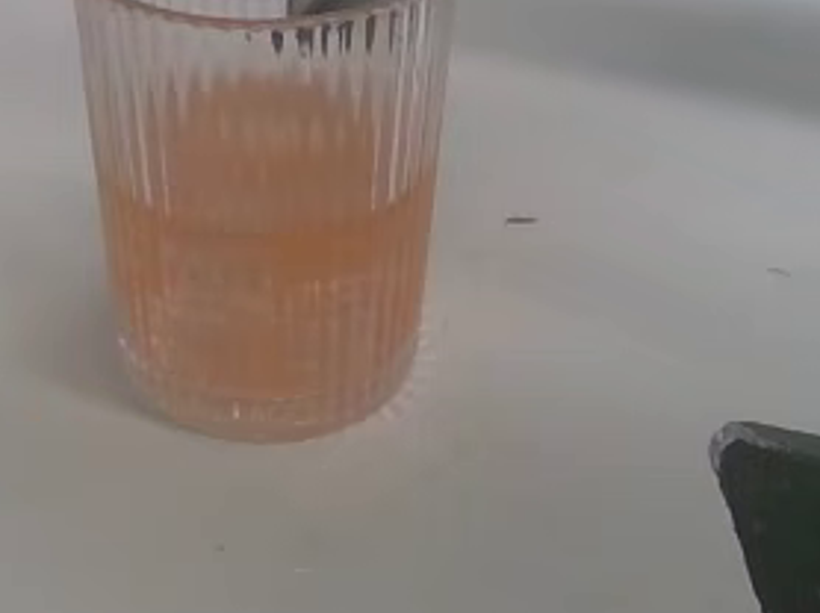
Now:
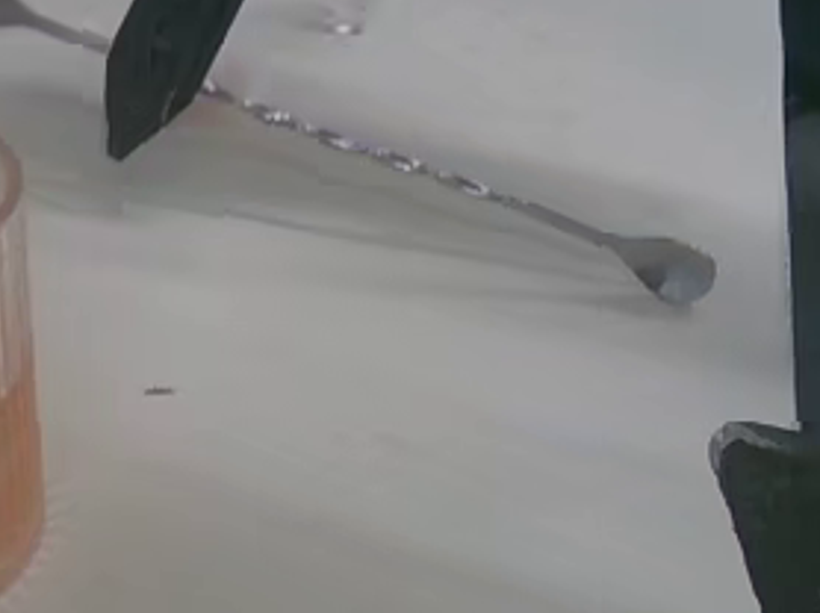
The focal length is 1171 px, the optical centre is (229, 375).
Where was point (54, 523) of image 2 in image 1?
[423, 348]
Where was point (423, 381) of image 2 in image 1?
[811, 221]
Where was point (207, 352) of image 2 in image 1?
[565, 188]
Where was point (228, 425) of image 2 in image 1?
[597, 260]
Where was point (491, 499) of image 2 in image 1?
out of view
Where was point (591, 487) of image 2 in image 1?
out of view
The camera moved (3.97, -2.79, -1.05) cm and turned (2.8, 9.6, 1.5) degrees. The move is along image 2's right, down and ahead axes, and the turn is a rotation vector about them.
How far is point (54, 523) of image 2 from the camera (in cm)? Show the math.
Same point in image 1: (423, 348)
Lens distortion: small
With the camera's turn undone = (423, 348) rotated by (-2.8, -9.6, -1.5) degrees = (225, 403)
Parallax in x = 225 - 54 = 171 px
Pixels from centre = 225 - 229 = -4 px
Depth = (focal length · move right - pixels from centre · move ahead) / parallax = (1171 · 3.97 - (-4) · (-1.05)) / 171 = (4648.87 - 4.2) / 171 = 4644.67 / 171 = 27.2 cm
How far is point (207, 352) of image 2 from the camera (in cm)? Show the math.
Same point in image 1: (565, 188)
Lens distortion: small
With the camera's turn undone = (565, 188) rotated by (-2.8, -9.6, -1.5) degrees = (355, 246)
Parallax in x = 355 - 207 = 148 px
Pixels from centre = 355 - 229 = 126 px
Depth = (focal length · move right - pixels from centre · move ahead) / parallax = (1171 · 3.97 - 126 · (-1.05)) / 148 = (4648.87 - (-132.3)) / 148 = 4781.17 / 148 = 32.3 cm
